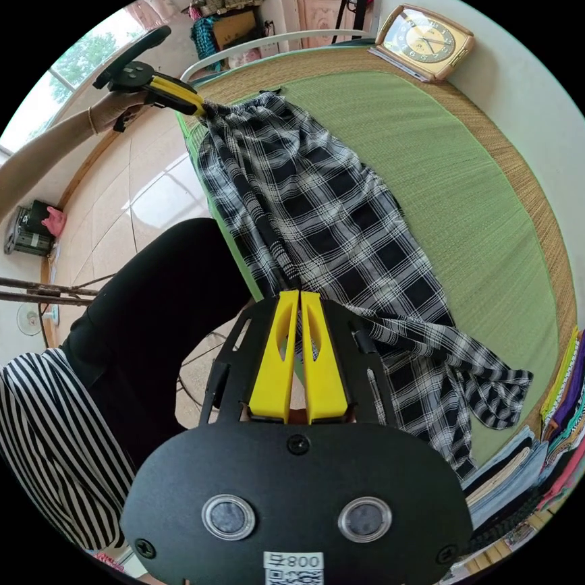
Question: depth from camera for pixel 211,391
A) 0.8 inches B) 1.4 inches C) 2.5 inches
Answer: C) 2.5 inches

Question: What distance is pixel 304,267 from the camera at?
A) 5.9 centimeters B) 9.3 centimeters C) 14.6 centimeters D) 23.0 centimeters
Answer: D) 23.0 centimeters

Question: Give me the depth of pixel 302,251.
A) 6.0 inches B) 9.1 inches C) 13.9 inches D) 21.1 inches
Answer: B) 9.1 inches

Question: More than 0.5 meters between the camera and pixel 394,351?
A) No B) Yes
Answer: A) No

